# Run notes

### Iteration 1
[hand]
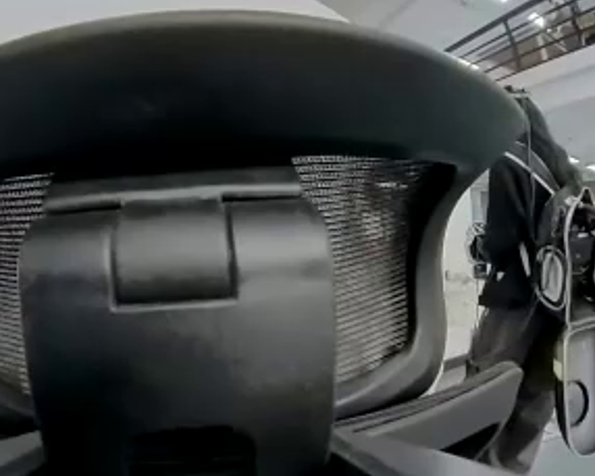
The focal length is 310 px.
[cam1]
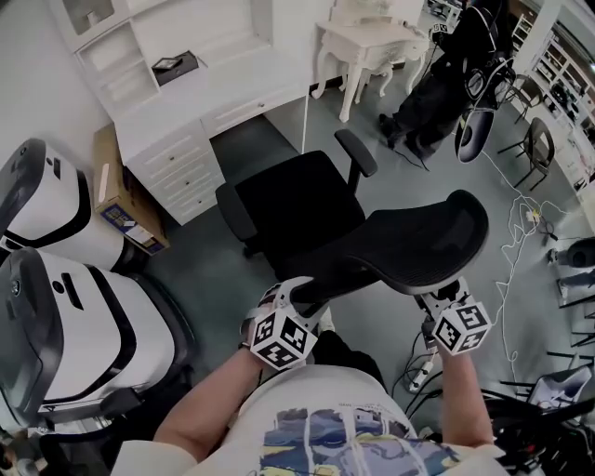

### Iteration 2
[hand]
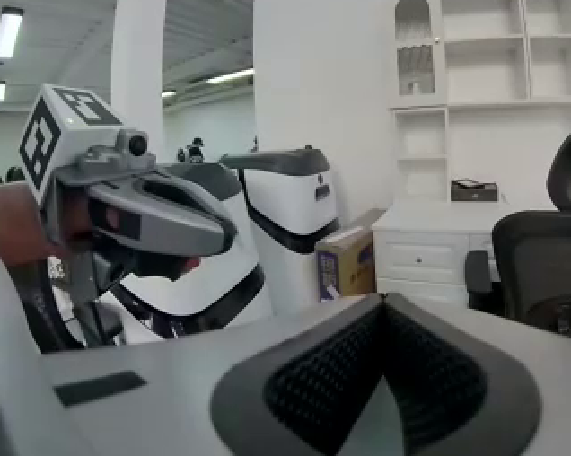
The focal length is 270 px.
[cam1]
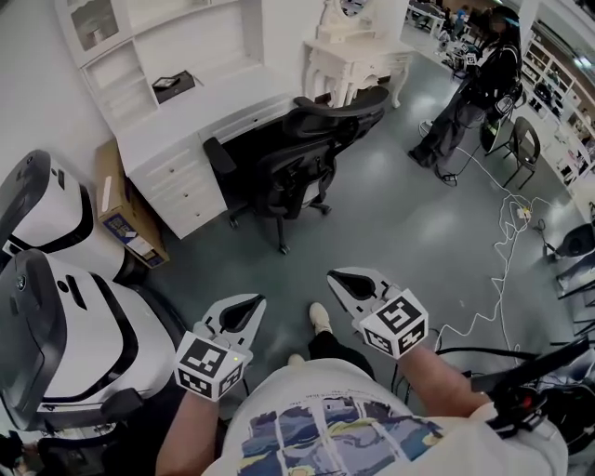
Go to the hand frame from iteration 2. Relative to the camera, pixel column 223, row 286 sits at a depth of 94 cm.
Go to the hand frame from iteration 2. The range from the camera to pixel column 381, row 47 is 125 cm.
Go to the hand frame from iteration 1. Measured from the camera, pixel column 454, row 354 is 225 cm away.
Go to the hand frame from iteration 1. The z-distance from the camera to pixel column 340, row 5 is 527 cm.
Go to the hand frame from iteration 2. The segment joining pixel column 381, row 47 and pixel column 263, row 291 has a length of 141 cm.
